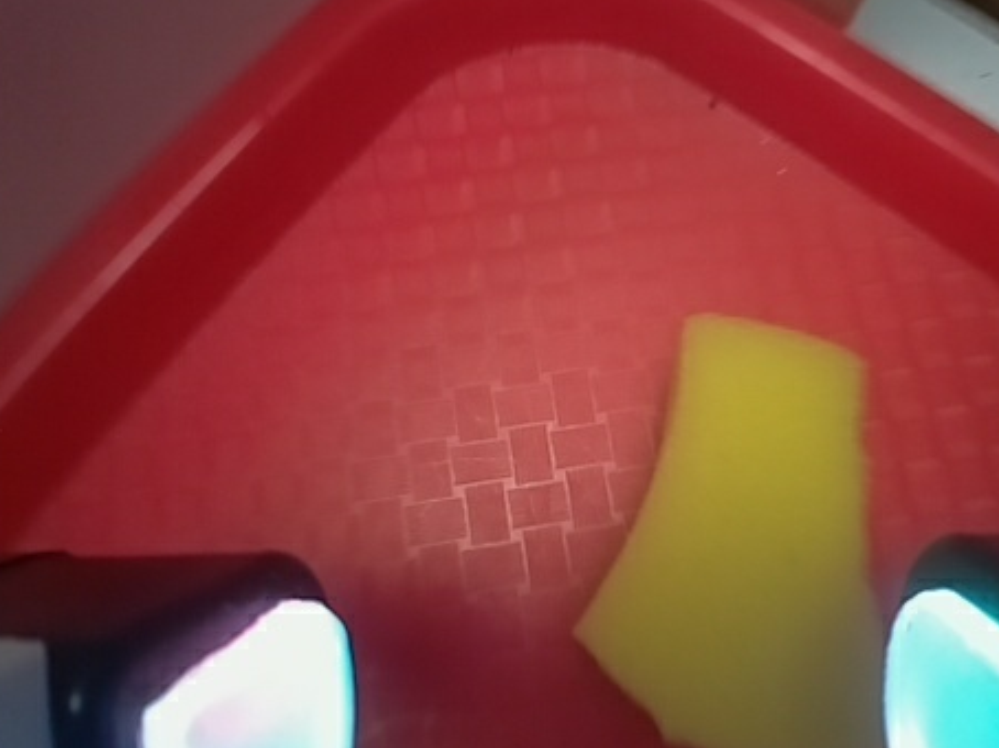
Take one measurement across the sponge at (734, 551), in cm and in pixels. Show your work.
Physical span ~ 3.2 cm
Edges: (621, 551), (868, 551)
Apparent span = 868 - 621 = 247 px
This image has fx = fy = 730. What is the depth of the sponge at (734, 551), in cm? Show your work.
Depth = focal length * physical span / apparent span = 730 * 3.2 / 247 = 9.5 cm
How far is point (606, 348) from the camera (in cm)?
12.6
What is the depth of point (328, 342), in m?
0.124
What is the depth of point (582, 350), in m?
0.125
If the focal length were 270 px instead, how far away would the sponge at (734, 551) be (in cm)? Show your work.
Depth = focal length * physical span / apparent span = 270 * 3.2 / 247 = 3.5 cm
